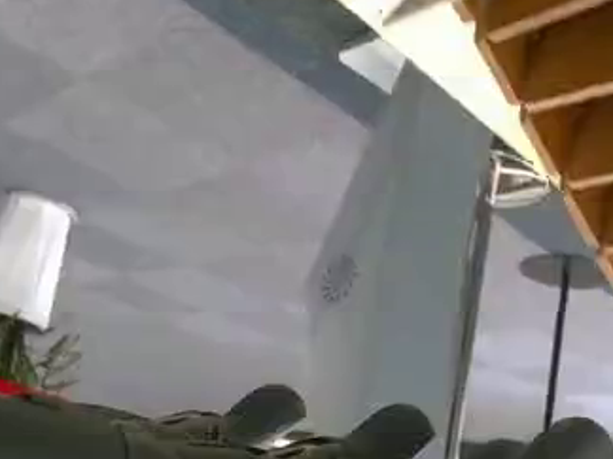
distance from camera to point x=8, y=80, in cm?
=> 220.7 centimeters from the camera.
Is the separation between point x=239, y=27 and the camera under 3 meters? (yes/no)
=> Yes.
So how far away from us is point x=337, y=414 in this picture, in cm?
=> About 130.1 centimeters from the camera.
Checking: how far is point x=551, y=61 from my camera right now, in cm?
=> Roughly 20.5 centimeters from the viewpoint.
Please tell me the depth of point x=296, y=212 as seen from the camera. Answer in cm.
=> Roughly 255.8 centimeters.
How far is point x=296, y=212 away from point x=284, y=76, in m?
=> Best guess: 0.763 meters.
